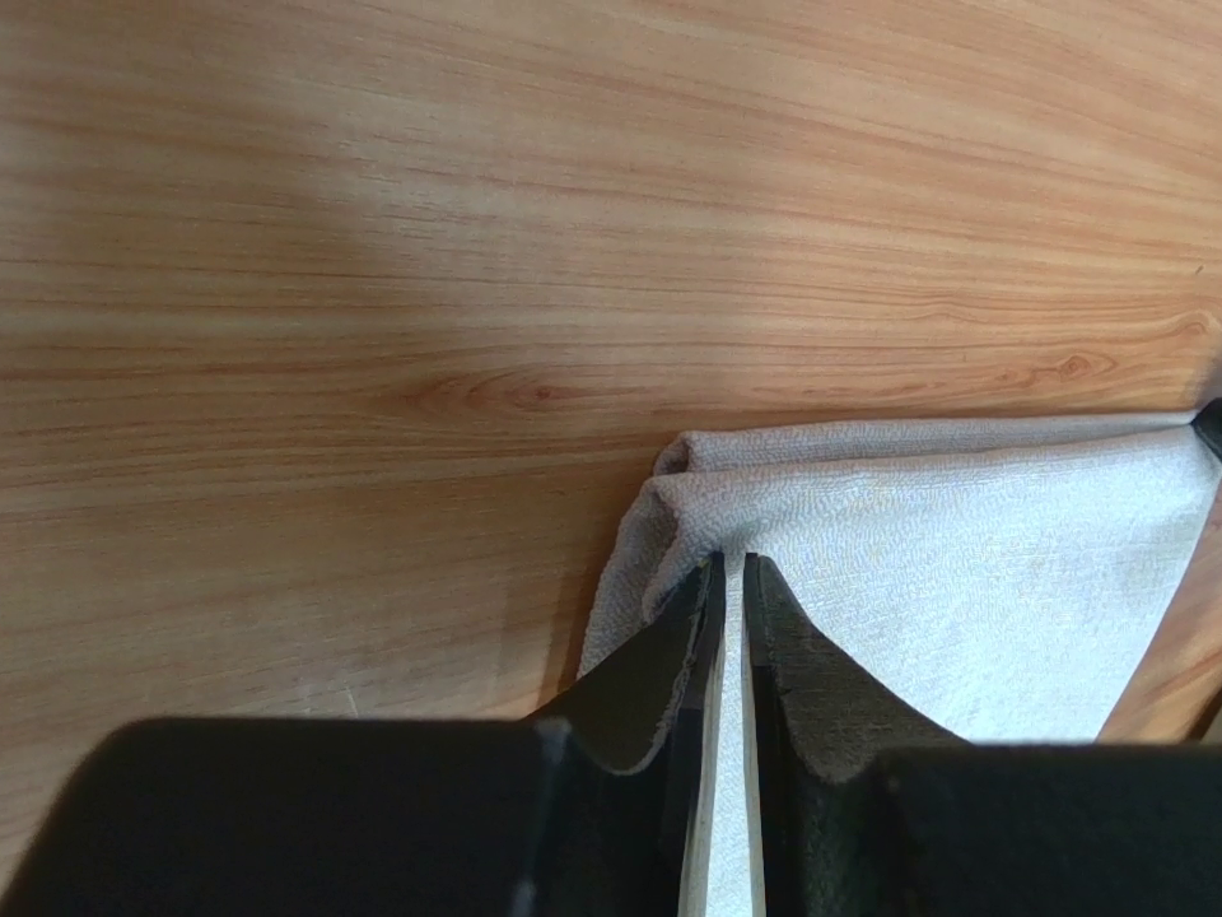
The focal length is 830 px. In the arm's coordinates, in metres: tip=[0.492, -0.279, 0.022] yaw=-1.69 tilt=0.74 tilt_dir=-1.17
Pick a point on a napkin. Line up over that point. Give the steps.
Napkin: pixel (980, 573)
Spot straight below the gripper: (710, 554)
Gap right in the picture: about 0.082 m
Gap up in the picture: about -0.040 m
Picture right, in the arm's axes = (cos(yaw), sin(yaw)) = (cos(-1.69), sin(-1.69)) = (-0.119, -0.993)
Picture up, in the arm's axes = (-sin(yaw), cos(yaw)) = (0.993, -0.119)
Move = gap right * picture right + gap up * picture up = 0.082 * (-0.119, -0.993) + (-0.040) * (0.993, -0.119) = (-0.049, -0.077) m
Target = tip + move = (0.492, -0.279) + (-0.049, -0.077) = (0.443, -0.356) m
Length of the move = sqrt((-0.049)^2 + (-0.077)^2) = 0.091 m
Lined up before the move (within 0.02 m)? 0.091 >= 0.02, so no
